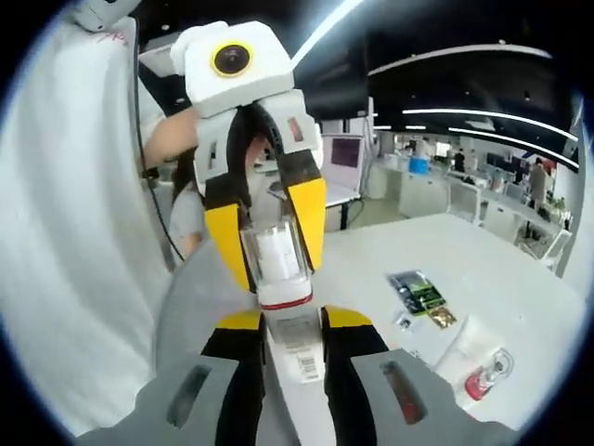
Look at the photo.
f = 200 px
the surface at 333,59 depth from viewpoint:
21in
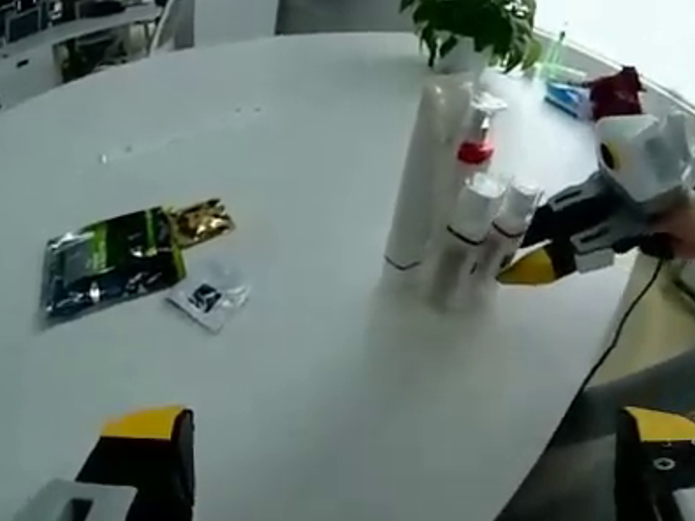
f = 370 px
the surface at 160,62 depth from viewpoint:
32in
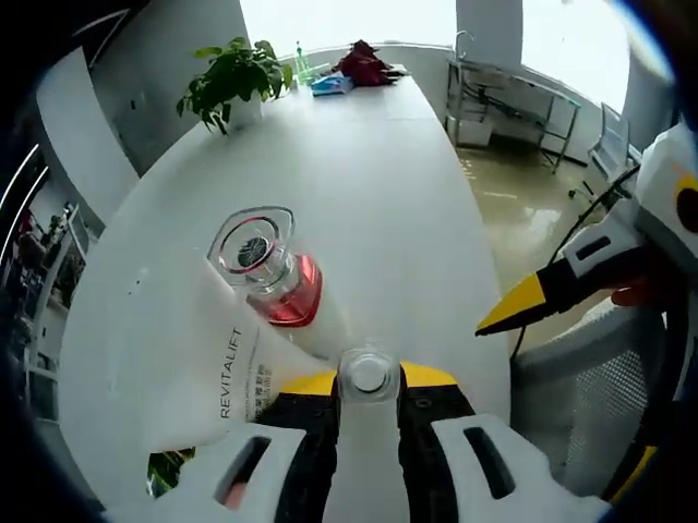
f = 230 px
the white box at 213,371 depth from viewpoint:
2in
